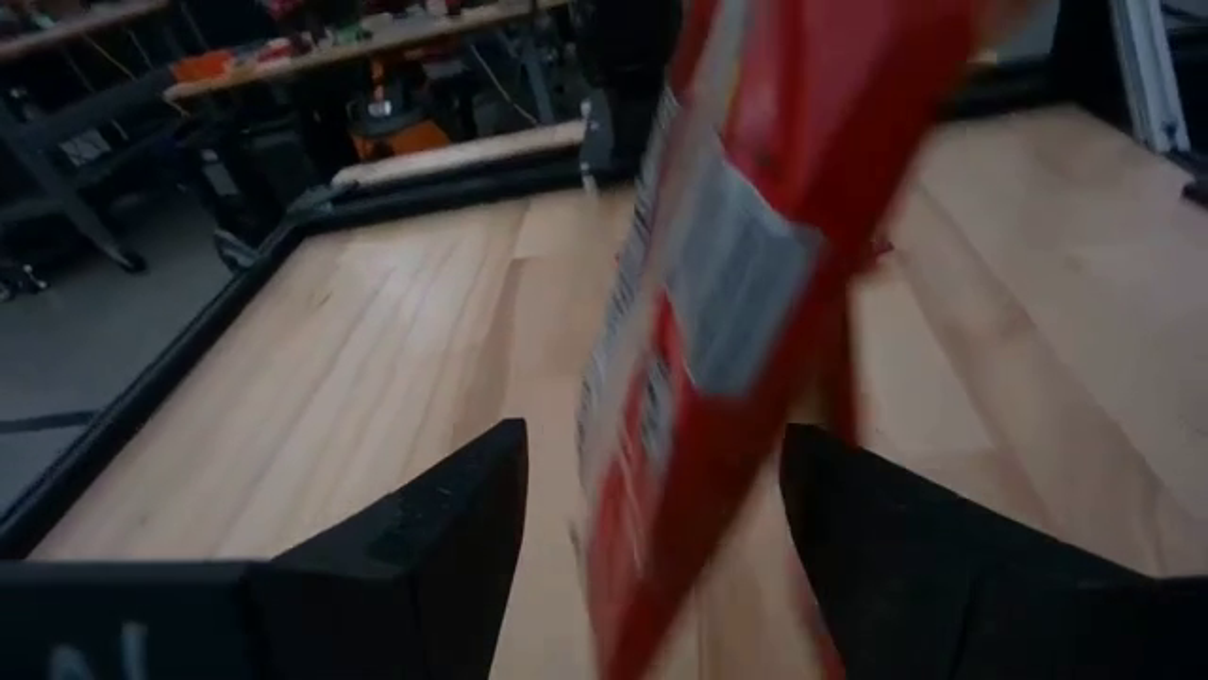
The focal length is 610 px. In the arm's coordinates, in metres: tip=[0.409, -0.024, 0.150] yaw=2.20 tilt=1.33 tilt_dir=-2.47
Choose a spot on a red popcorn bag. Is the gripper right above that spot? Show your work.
Red popcorn bag: at (812, 78)
Where the gripper would land: (665, 452)
Offset right in the picture ~ 0.025 m
Offset up in the picture ~ -0.008 m, ignoring height (the point only appears above the landing spot because of the viewpoint)
Picture right, in the arm's axes = (cos(yaw), sin(yaw)) = (cos(2.20), sin(2.20)) = (-0.589, 0.808)
Picture up, in the arm's axes = (-sin(yaw), cos(yaw)) = (-0.808, -0.589)
Move = offset right * picture right + offset up * picture up = 0.025 * (-0.589, 0.808) + (-0.008) * (-0.808, -0.589) = (-0.008, 0.025) m
New position = tip + move = (0.409, -0.024) + (-0.008, 0.025) = (0.401, 0.001) m
Length of the move = sqrt((-0.008)**2 + 0.025**2) = 0.026 m
Lined up (within 0.02 m)? 0.026 >= 0.02, so no
